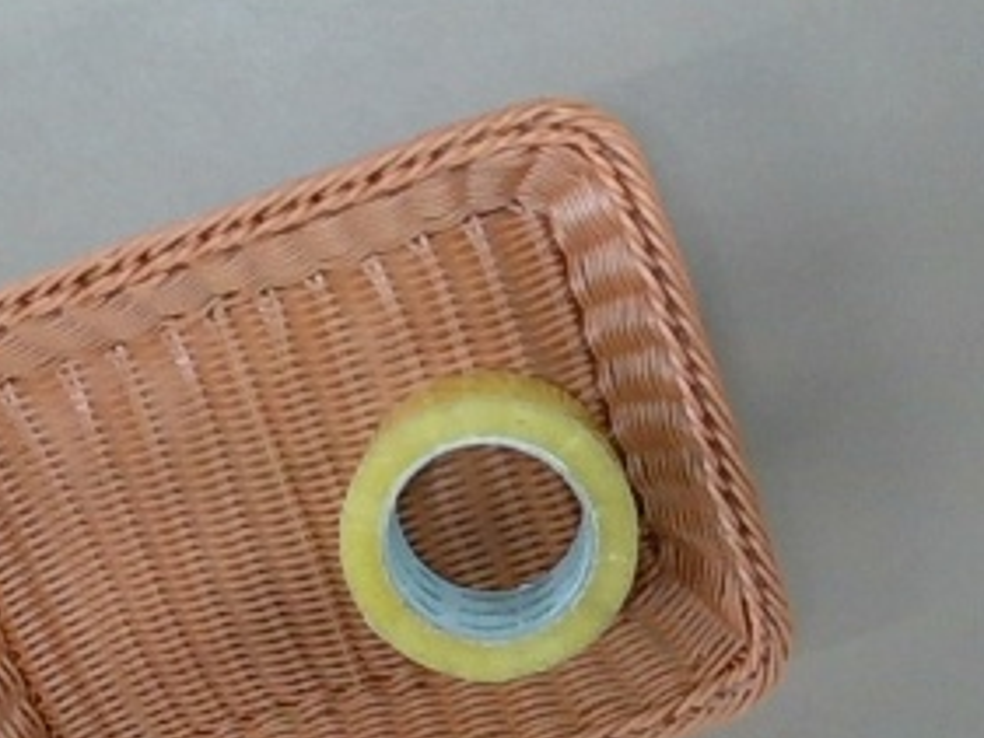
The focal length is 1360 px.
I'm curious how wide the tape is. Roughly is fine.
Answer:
11 centimetres
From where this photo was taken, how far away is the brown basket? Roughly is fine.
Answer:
57 centimetres
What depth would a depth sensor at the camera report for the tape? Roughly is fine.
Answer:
53 centimetres
